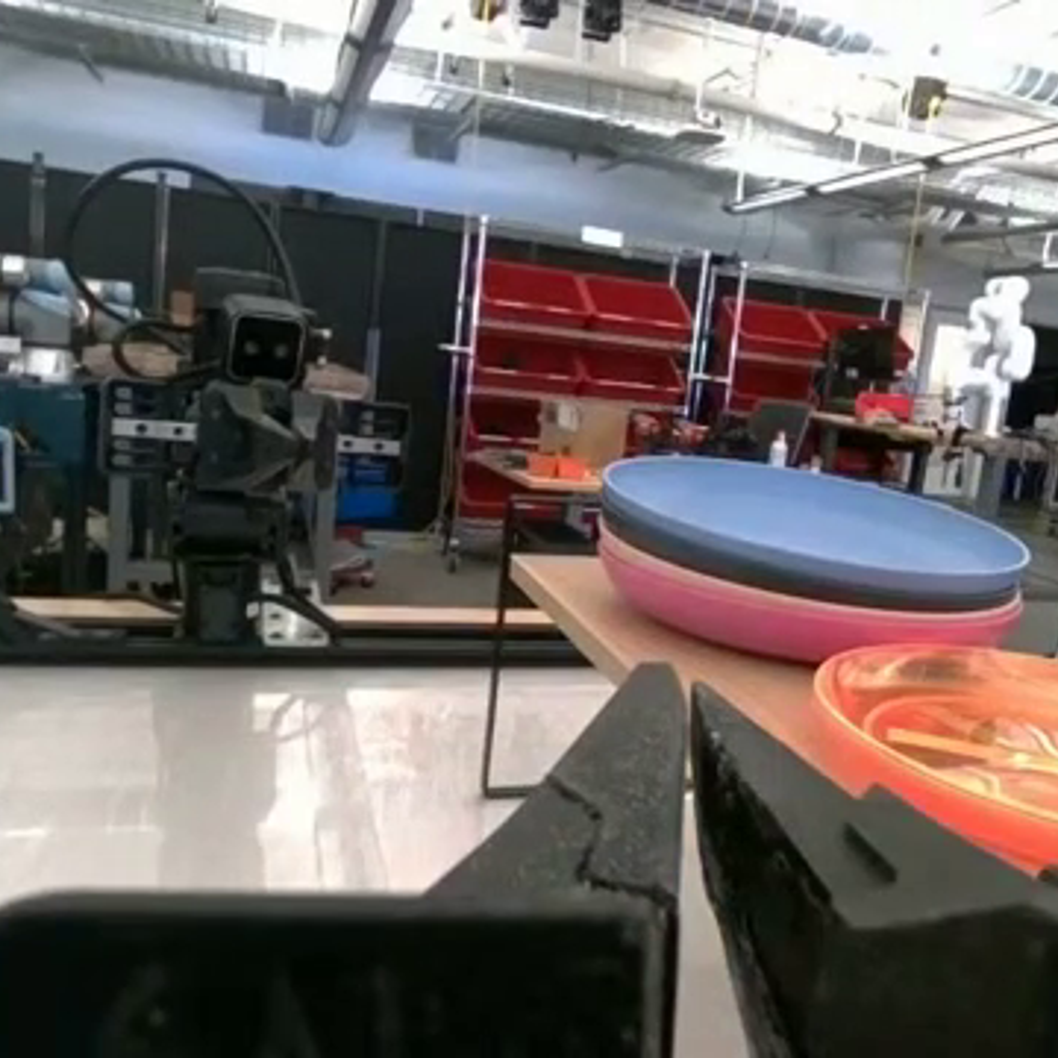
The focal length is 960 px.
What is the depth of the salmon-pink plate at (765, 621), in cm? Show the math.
True span ≈ 15.5 cm
Opposite edges: (612, 583), (992, 644)
Apparent span = sqrt((992 - 612)^2 + (644 - 583)^2) = 385 px
Distance = focal length * true span / apparent span = 960 * 15.5 / 385 = 38.6 cm
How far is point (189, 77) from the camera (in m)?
4.547
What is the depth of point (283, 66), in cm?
446.6
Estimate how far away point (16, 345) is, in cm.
243.1
